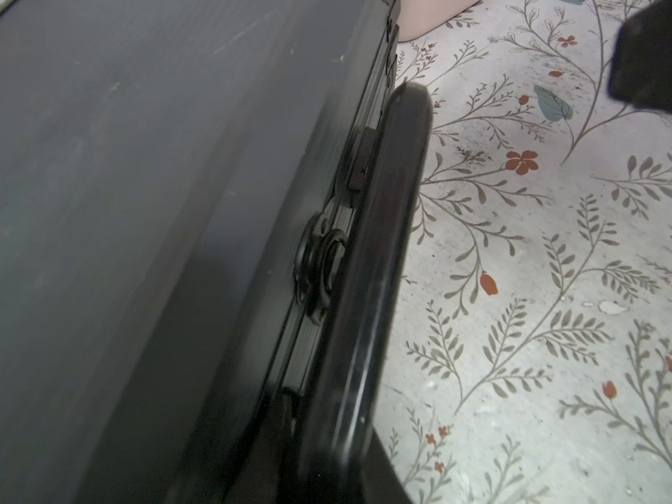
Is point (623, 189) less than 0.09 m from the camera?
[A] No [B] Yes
[A]
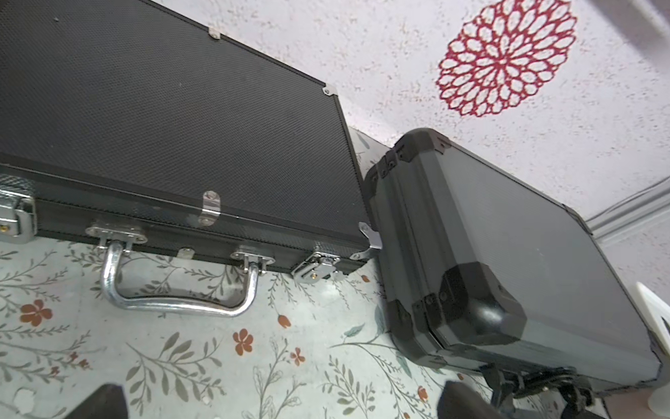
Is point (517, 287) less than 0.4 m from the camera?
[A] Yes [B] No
[A]
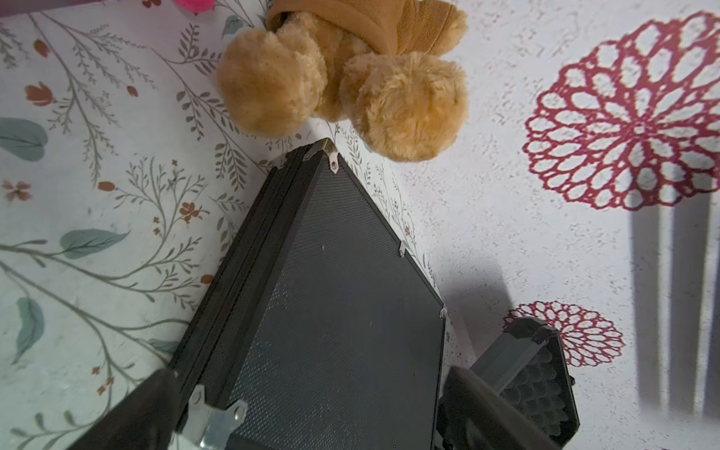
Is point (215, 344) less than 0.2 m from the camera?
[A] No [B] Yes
[B]
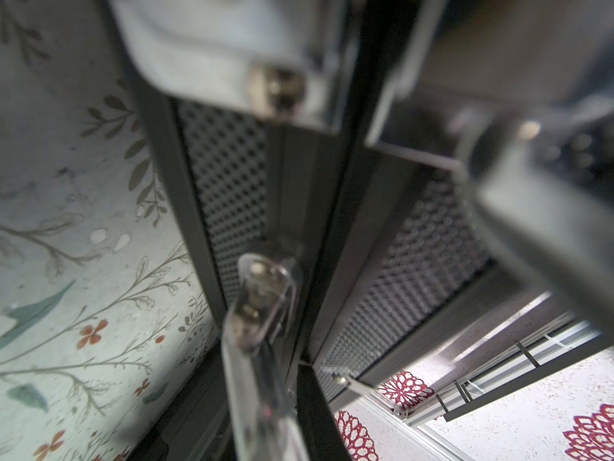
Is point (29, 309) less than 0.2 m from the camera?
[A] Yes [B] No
[A]
